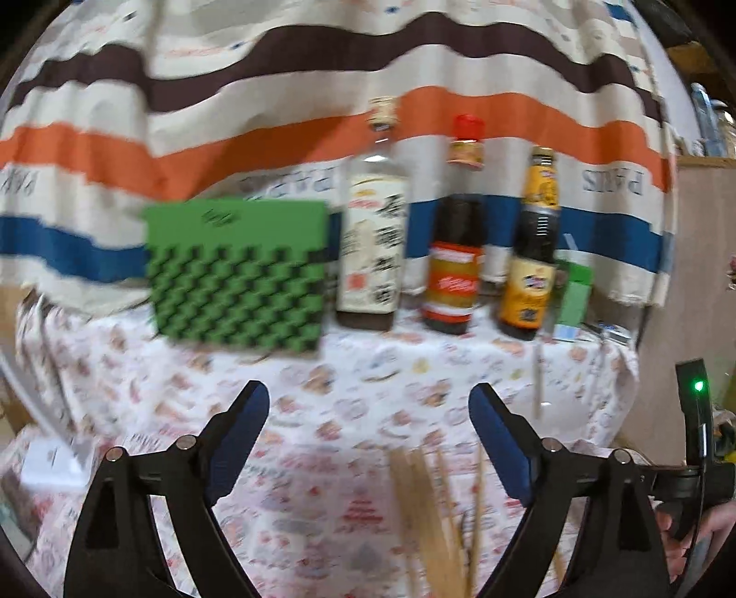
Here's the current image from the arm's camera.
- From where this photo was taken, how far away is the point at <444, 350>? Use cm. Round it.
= 29
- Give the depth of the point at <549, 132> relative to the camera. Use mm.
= 264
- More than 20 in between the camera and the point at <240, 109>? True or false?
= false
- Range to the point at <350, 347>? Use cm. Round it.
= 28
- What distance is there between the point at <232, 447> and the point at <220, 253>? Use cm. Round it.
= 18
